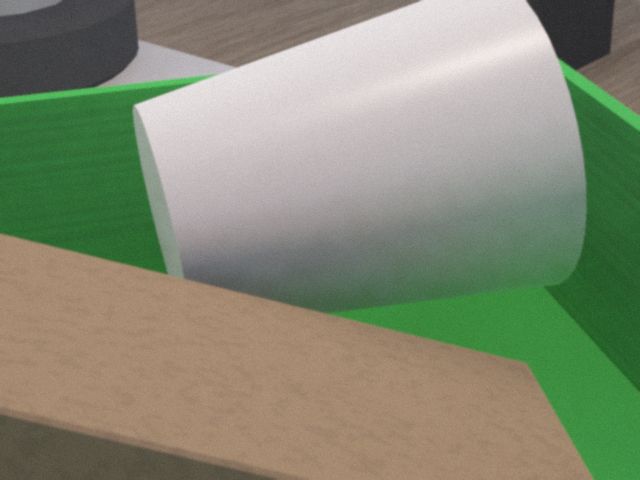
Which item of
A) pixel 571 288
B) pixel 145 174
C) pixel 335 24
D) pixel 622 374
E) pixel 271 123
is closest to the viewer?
pixel 271 123

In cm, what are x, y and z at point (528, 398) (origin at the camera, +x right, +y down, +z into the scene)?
(4.2, 3.2, 25.5)

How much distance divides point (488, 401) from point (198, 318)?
0.194 feet

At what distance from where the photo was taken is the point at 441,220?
0.295 m

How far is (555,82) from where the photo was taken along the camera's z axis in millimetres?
294

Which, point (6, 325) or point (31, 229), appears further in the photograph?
point (31, 229)

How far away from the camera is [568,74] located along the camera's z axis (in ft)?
1.201

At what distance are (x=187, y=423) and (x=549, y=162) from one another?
132mm

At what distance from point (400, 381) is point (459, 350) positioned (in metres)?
0.035

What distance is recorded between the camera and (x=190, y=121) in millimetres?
295

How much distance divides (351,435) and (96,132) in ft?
0.599

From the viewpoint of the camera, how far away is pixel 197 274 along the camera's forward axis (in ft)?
0.958

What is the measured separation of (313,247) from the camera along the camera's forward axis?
29.4cm

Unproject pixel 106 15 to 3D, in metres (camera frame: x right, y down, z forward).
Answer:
(-0.098, -0.103, 0.577)

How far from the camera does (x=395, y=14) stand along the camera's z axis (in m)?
0.317

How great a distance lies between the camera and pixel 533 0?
2683mm
